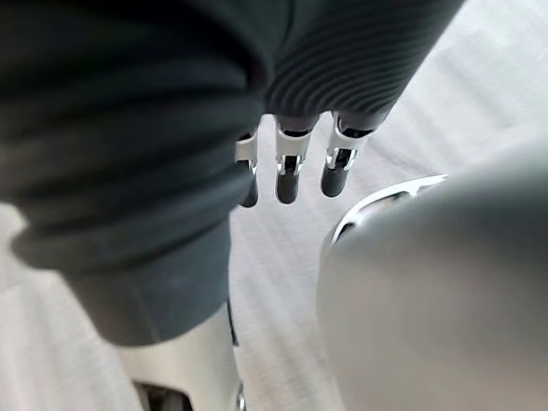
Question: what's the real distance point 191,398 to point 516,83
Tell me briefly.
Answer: About 69 centimetres.

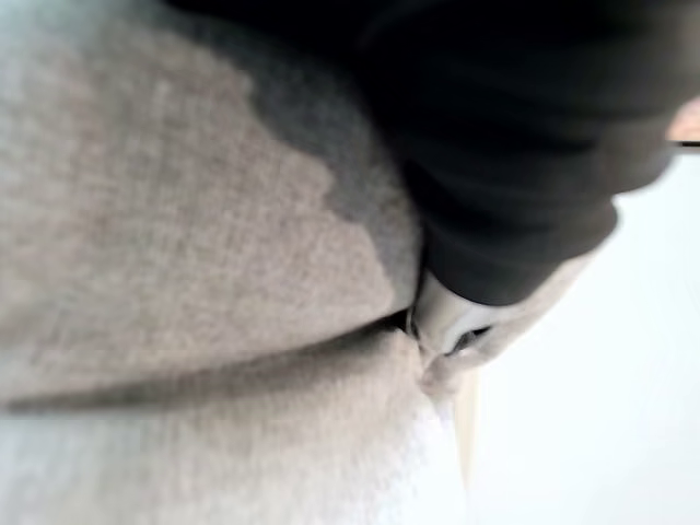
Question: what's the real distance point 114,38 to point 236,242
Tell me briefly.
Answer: About 3 centimetres.

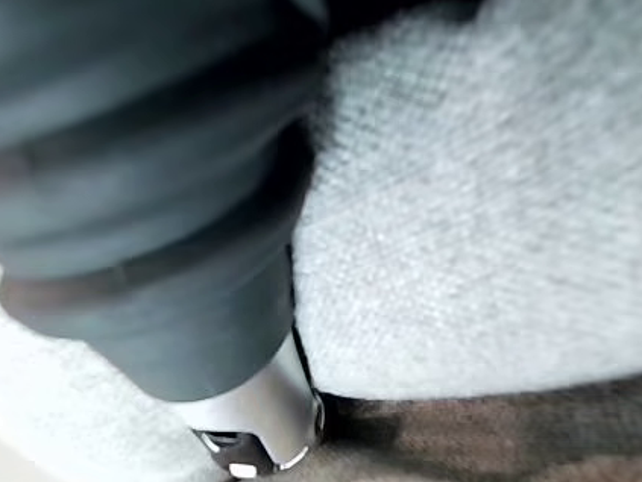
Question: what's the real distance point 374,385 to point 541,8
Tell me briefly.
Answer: About 6 centimetres.

